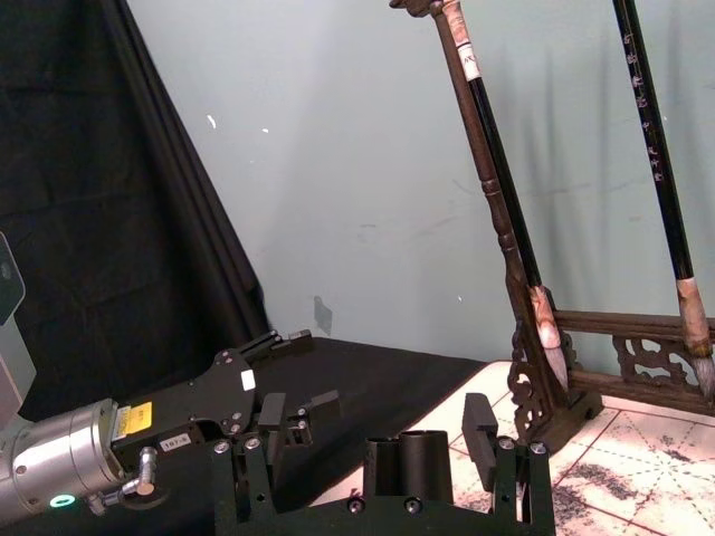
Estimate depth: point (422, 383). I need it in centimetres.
48.4 cm

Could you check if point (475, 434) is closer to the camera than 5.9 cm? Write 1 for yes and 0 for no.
0

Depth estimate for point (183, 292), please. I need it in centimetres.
87.5 cm

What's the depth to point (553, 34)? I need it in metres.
0.332 m

